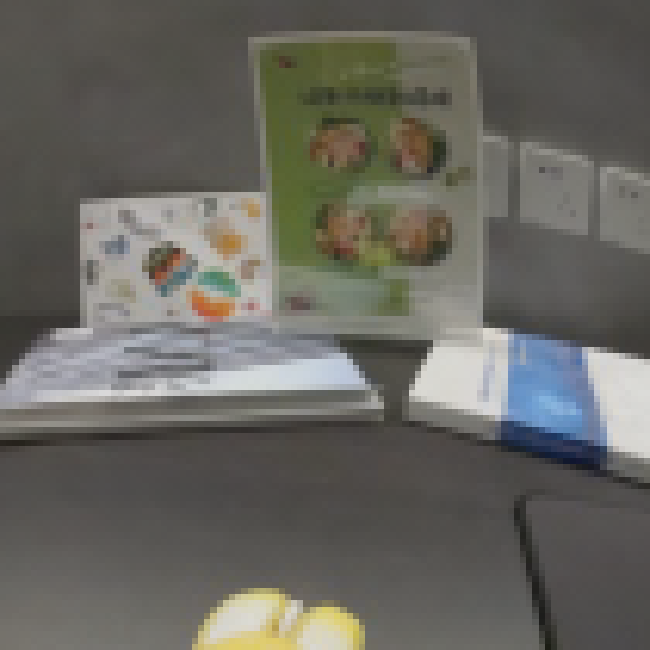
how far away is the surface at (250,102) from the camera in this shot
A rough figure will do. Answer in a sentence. From the viewpoint of this photo, the surface at (250,102) is 570 mm away.
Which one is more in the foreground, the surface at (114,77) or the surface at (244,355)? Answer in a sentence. When the surface at (114,77) and the surface at (244,355) are compared by distance to the camera, the closer is the surface at (244,355).
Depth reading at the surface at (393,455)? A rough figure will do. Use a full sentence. The distance from the camera to the surface at (393,455) comes out to 353 mm.
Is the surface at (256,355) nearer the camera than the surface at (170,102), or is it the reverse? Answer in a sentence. Looking at the surface at (256,355) and the surface at (170,102), the camera sits closer to the surface at (256,355).
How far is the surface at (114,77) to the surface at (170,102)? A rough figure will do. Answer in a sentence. Measured in 3D, the distance from the surface at (114,77) to the surface at (170,102) is 80 mm.
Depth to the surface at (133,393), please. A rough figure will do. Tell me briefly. The surface at (133,393) sits 389 mm from the camera.
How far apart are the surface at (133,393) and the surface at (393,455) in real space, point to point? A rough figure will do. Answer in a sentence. Taking depth into account, the surface at (133,393) and the surface at (393,455) are 197 mm apart.
